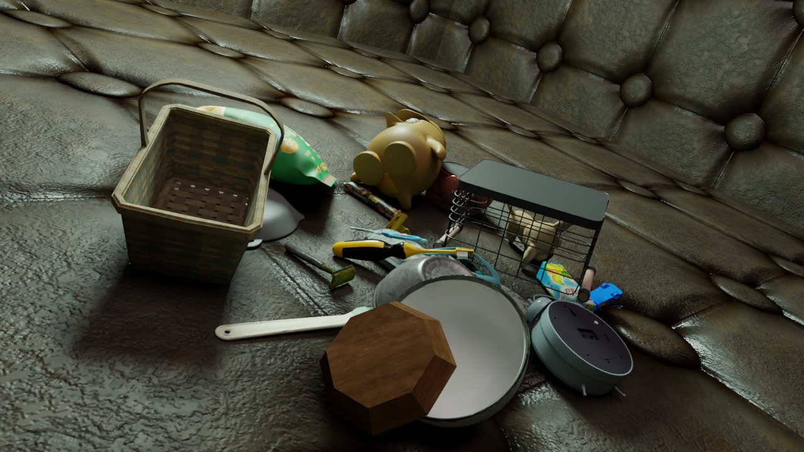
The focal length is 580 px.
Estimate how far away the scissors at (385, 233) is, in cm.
83.9
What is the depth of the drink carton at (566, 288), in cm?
90.0
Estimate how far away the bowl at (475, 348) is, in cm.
57.4
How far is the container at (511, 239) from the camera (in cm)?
87.9
